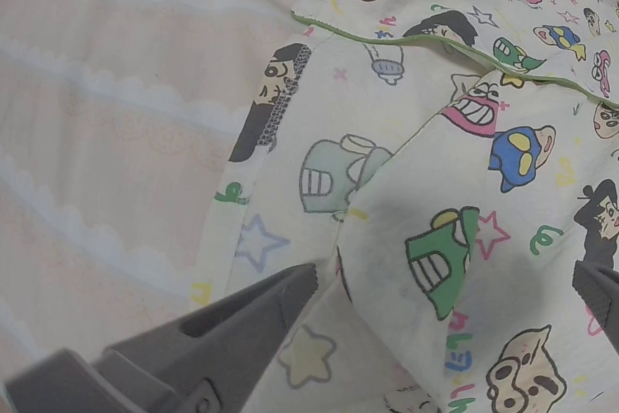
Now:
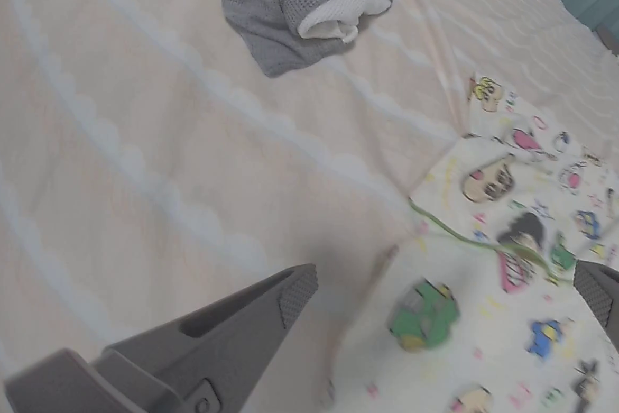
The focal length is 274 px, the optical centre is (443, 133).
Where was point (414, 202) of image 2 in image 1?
[297, 14]
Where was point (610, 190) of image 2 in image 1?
[589, 10]
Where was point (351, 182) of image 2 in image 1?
[228, 12]
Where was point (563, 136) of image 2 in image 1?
out of view
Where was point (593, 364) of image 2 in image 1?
[606, 189]
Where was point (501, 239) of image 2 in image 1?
[411, 30]
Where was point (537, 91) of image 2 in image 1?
out of view
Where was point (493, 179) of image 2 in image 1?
out of view
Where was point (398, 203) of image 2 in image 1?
[277, 18]
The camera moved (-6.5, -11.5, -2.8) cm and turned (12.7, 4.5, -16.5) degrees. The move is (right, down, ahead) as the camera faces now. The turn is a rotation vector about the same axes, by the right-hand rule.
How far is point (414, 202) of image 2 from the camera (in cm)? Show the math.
Same point in image 1: (297, 14)
Lens distortion: too large to triangulate
Depth ~ 18.9 cm
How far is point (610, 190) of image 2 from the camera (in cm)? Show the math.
Same point in image 1: (589, 10)
Lens distortion: too large to triangulate
Depth ~ 37.2 cm
